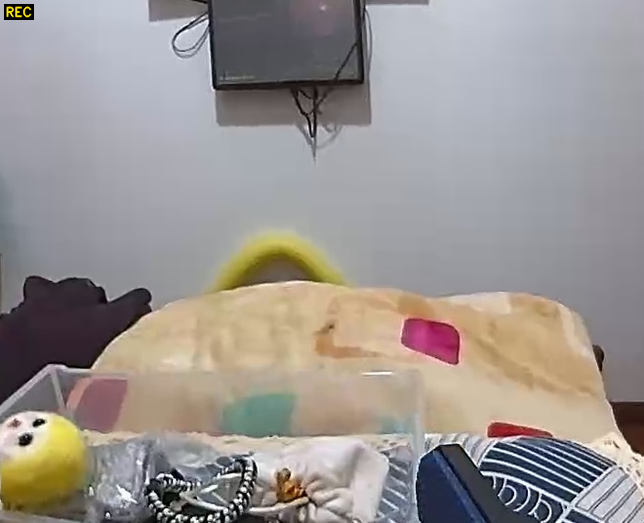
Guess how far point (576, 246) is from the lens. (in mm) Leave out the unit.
1595
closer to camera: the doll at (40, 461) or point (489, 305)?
doll at (40, 461)
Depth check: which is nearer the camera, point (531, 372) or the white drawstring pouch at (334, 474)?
white drawstring pouch at (334, 474)
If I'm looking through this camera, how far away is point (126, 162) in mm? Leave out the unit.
1649
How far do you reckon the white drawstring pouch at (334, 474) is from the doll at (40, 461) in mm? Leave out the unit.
132
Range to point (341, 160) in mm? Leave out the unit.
1603
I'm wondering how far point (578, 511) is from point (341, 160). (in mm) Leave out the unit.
1377
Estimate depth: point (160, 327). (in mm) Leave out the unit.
857
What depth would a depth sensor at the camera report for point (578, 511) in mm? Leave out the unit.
288
